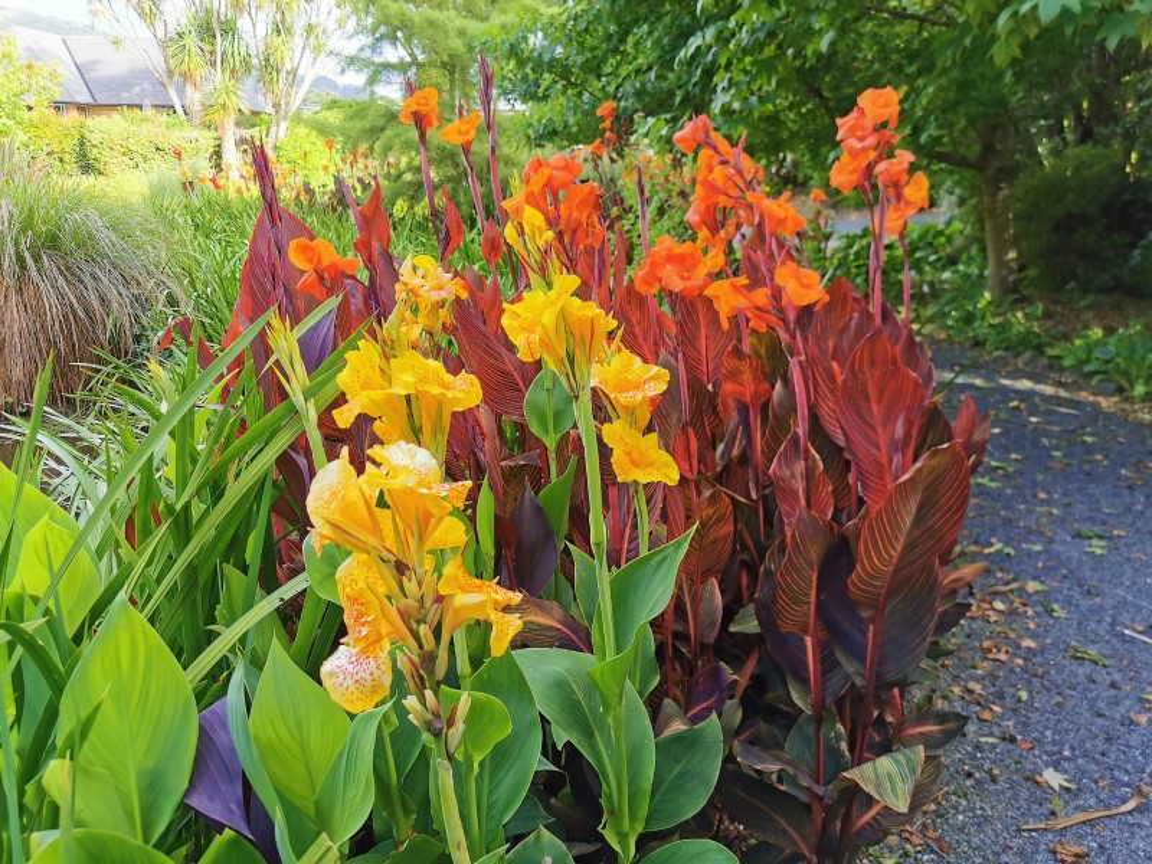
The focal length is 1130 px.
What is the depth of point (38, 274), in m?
2.035
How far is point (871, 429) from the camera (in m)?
1.250
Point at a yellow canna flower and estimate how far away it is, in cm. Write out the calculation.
Position in the image: (405, 395)
Edges: (337, 378), (478, 403)
Size in the image = sqrt((478 - 337)**2 + (403 - 378)**2) = 143 px
Actual size ~ 14.2 cm
Distance from the camera = focal length * actual size / size in the image = 1130 * 14.2 / 143 = 112.2 cm
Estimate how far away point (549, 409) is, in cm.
124.0
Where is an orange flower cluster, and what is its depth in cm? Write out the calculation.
Position in the image: (727, 222)
Edges: (691, 120), (765, 330)
Size in the image = sqrt((765 - 691)**2 + (330 - 120)**2) = 223 px
Actual size ~ 25.5 cm
Distance from the camera = focal length * actual size / size in the image = 1130 * 25.5 / 223 = 129.2 cm
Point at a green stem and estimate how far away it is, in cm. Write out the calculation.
Position in the image: (596, 516)
Edges: (585, 389), (611, 657)
Size in the image = sqrt((611 - 585)**2 + (657 - 389)**2) = 269 px
Actual size ~ 27.1 cm
Distance from the camera = focal length * actual size / size in the image = 1130 * 27.1 / 269 = 113.8 cm
